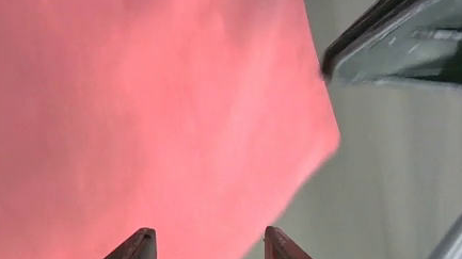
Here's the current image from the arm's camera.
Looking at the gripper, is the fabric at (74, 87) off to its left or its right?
Pretty sure it's left.
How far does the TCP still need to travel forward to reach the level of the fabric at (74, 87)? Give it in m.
About 0.068m, forward only.
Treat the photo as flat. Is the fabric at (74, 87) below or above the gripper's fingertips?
In the photo, the fabric at (74, 87) is above the gripper's fingertips.
